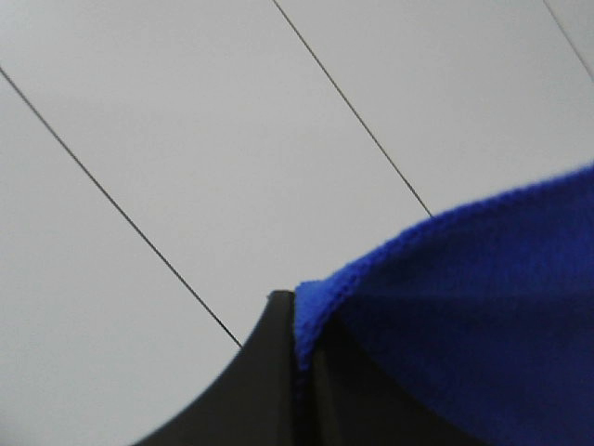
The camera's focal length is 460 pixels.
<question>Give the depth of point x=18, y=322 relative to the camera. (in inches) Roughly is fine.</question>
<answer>Around 27 in</answer>
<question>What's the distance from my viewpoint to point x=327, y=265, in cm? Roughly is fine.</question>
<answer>Around 76 cm</answer>
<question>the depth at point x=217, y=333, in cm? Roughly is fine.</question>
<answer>Around 73 cm</answer>
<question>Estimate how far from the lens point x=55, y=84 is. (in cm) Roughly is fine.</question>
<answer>Around 69 cm</answer>
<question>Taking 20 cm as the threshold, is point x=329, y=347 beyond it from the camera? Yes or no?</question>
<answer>No</answer>
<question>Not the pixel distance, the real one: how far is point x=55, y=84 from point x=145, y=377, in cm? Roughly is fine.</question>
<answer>Around 46 cm</answer>
